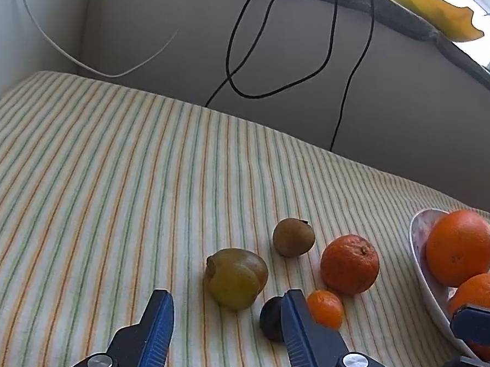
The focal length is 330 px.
**Between saying the small mandarin seen at (x=325, y=308) is on the photo's right and saying it is on the photo's left, which is the mistake, the second or the first?**
the second

**If a wiper moved rightward across the whole photo, which would it pass later, the small mandarin seen at (x=325, y=308) or the green pear-like fruit seen at (x=235, y=278)?**
the small mandarin

**Scanning this image left to right, as in English, would you reach the striped cloth seen at (x=43, y=232) after or before the centre?**
before

